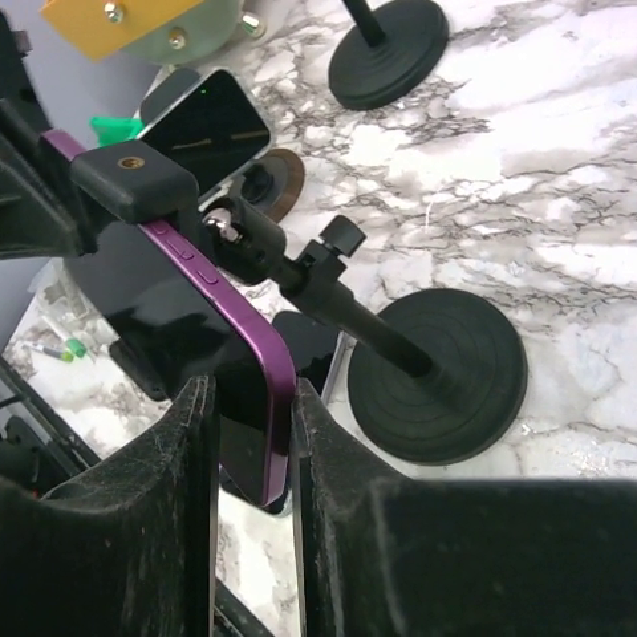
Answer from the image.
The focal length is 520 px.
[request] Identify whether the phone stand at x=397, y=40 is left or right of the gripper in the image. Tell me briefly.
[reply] Right, I think.
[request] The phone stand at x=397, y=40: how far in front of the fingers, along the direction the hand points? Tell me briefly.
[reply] 38.8 cm more.
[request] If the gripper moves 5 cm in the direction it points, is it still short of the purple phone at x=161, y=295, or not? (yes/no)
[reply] No
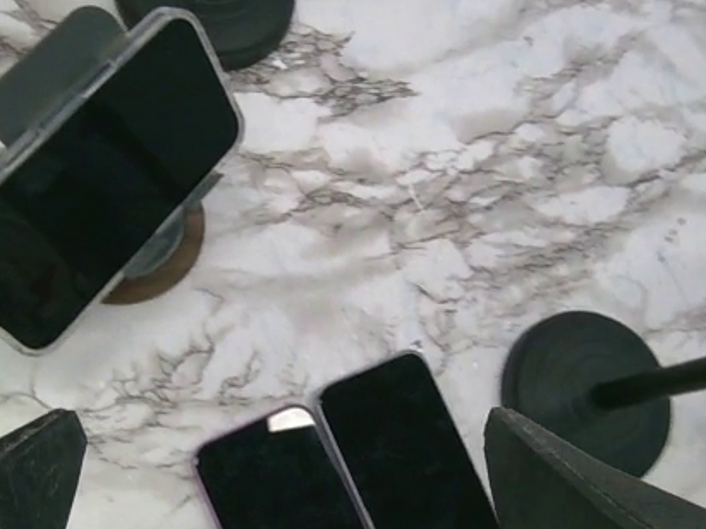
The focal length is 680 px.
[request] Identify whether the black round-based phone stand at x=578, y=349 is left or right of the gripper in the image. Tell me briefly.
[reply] Right, I think.
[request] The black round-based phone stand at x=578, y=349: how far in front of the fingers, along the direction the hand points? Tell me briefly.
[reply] 17.4 cm more.
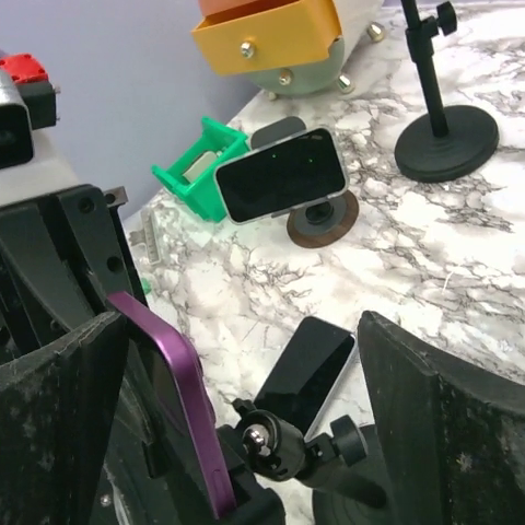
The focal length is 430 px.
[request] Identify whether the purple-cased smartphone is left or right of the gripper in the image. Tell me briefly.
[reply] Left, I think.
